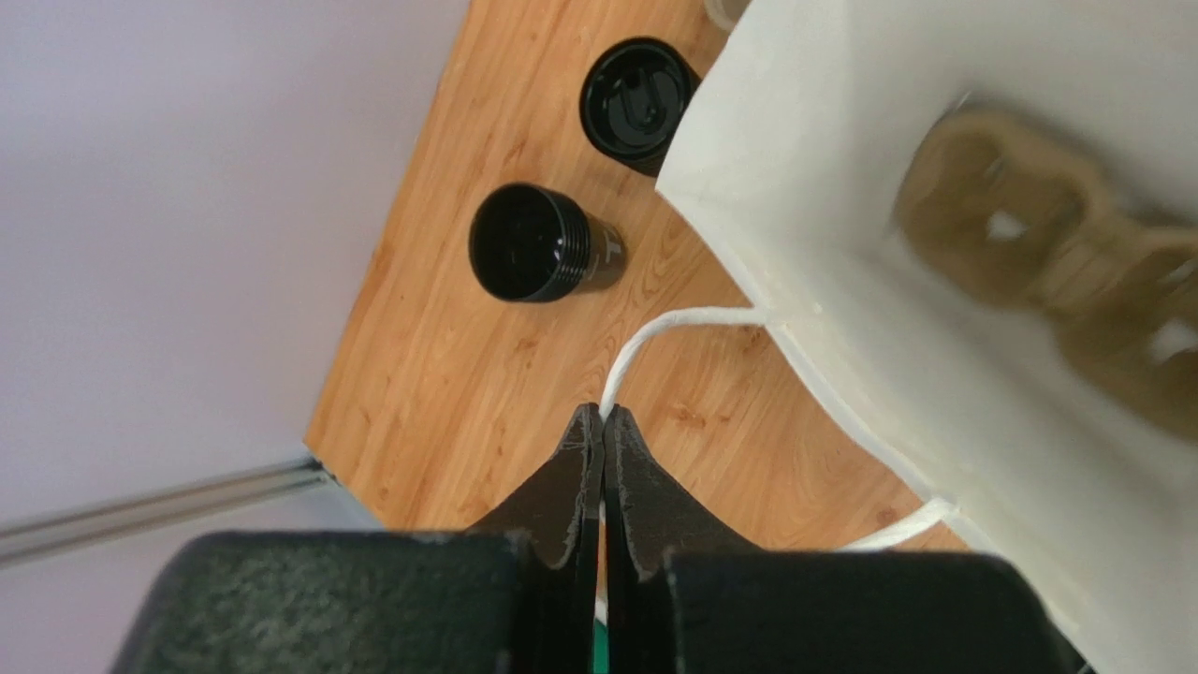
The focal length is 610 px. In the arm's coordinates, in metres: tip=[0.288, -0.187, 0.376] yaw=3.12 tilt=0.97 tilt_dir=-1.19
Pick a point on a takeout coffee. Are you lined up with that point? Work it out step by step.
Takeout coffee: pixel (639, 101)
Where the gripper would land if it went straight down: (842, 366)
Offset right in the picture ≈ -0.138 m
Offset up in the picture ≈ 0.201 m
Picture right, in the arm's axes = (cos(yaw), sin(yaw)) = (cos(3.12), sin(3.12)) = (-1.000, 0.022)
Picture up, in the arm's axes = (-sin(yaw), cos(yaw)) = (-0.022, -1.000)
Move = offset right · picture right + offset up · picture up = -0.138 · (-1.000, 0.022) + 0.201 · (-0.022, -1.000) = (0.134, -0.204) m
Target = tip + move = (0.288, -0.187) + (0.134, -0.204) = (0.422, -0.391) m
Distance to move = √(0.134² + (-0.204)²) = 0.244 m
Lined up (within 0.02 m)? 0.244 ≥ 0.02, so no
